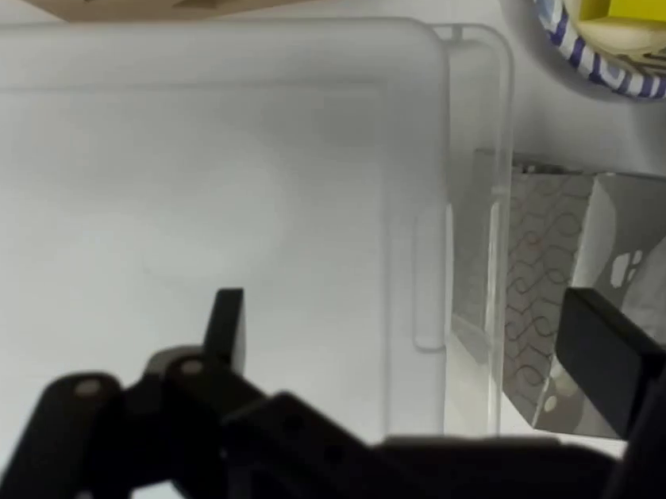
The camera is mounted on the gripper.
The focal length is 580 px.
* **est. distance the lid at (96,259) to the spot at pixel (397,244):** 4.6 in
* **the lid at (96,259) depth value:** 8.5 in
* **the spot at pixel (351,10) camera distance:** 12.7 in
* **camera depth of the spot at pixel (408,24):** 8.5 in
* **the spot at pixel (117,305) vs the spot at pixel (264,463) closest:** The spot at pixel (264,463)
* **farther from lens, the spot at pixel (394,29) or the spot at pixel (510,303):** The spot at pixel (510,303)
